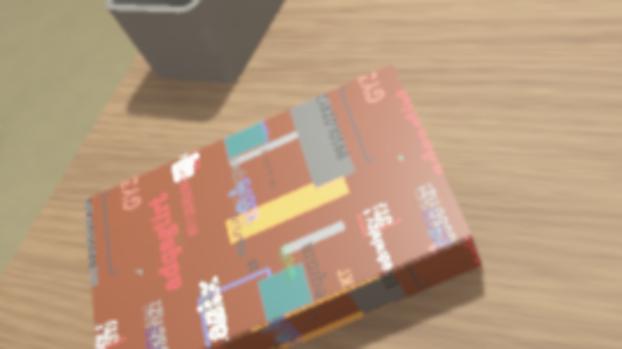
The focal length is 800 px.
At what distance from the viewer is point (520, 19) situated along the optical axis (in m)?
0.455

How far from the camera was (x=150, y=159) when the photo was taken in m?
0.496

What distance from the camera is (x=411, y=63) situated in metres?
0.465

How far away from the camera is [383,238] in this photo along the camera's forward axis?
362mm

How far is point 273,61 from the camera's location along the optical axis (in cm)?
51.1

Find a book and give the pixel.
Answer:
(269, 240)

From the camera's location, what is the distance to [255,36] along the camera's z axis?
522 mm

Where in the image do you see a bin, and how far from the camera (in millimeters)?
(224, 1), 494 millimeters
